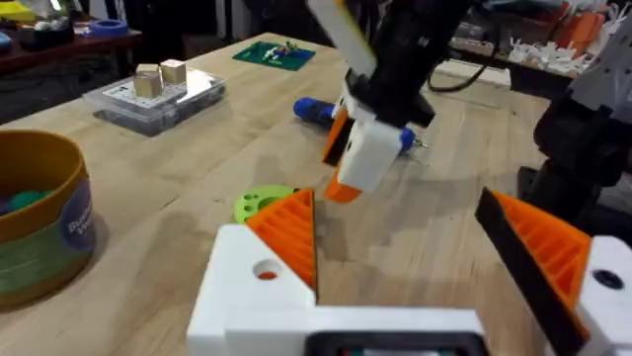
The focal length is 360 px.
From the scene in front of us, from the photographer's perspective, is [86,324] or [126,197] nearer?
[86,324]

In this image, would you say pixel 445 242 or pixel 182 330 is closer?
pixel 182 330

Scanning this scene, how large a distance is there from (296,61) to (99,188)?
1.907 feet

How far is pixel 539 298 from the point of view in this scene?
0.117m

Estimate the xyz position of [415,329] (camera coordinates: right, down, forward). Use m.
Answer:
(0.023, 0.033, 0.081)

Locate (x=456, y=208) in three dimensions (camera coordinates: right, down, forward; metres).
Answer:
(0.187, 0.035, 0.469)

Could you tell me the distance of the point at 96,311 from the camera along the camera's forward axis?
0.984 ft

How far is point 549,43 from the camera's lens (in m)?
1.748

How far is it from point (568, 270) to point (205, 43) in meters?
2.379

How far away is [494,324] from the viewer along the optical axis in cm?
33.1

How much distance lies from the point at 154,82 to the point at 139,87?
2.4cm

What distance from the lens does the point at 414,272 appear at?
37.2cm

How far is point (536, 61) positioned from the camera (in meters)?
1.677

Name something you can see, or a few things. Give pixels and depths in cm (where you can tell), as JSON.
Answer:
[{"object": "lime-green disc", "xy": [259, 204]}, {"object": "bucket", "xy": [35, 213], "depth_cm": 25.6}, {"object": "clear box", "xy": [162, 116]}, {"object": "blue screwdriver", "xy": [316, 111], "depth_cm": 59.6}, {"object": "green board", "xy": [258, 53], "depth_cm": 89.9}]

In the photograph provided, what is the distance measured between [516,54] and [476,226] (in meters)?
1.641

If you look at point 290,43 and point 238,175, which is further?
point 290,43

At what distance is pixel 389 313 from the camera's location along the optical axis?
85 mm

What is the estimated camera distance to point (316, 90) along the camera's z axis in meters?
0.744
